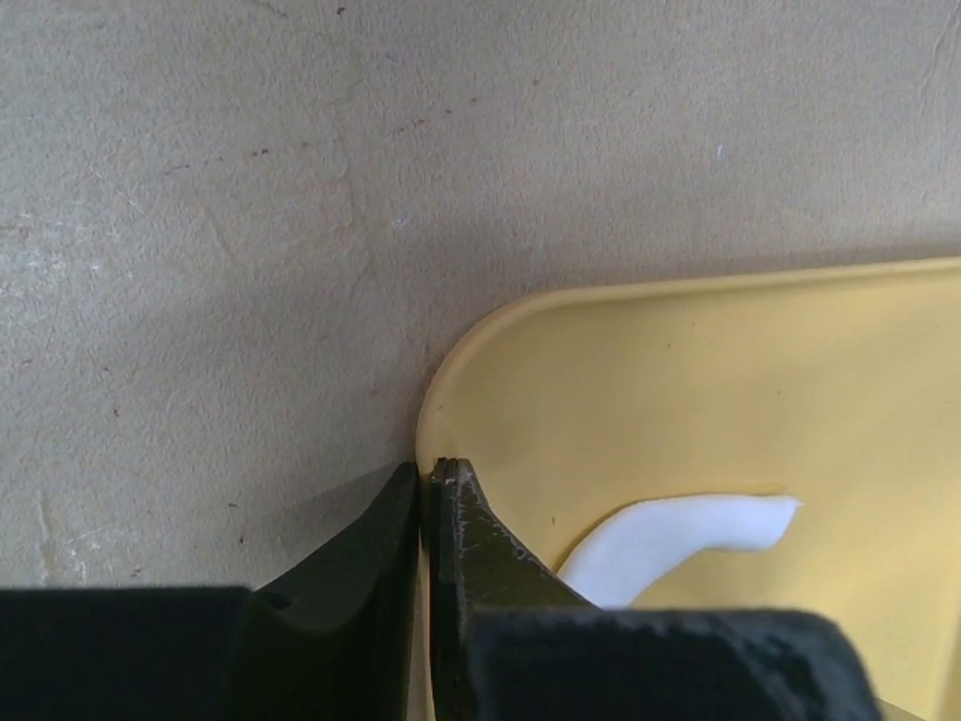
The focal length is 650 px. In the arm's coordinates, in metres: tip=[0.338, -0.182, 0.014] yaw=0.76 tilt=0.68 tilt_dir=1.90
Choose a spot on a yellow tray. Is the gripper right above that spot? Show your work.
Yellow tray: at (844, 386)
Where the gripper would land: (433, 465)
Error right in the picture ~ 0.127 m
Error up in the picture ~ 0.009 m
Picture right, in the arm's axes = (cos(yaw), sin(yaw)) = (cos(0.76), sin(0.76)) = (0.725, 0.689)
Picture up, in the arm's axes = (-sin(yaw), cos(yaw)) = (-0.689, 0.725)
Move = error right * picture right + error up * picture up = 0.127 * (0.725, 0.689) + 0.009 * (-0.689, 0.725) = (0.086, 0.094) m
Goal = tip + move = (0.338, -0.182) + (0.086, 0.094) = (0.424, -0.088) m
Distance to move = sqrt(0.086**2 + 0.094**2) = 0.127 m
Lined up (within 0.02 m)? 0.127 >= 0.02, so no
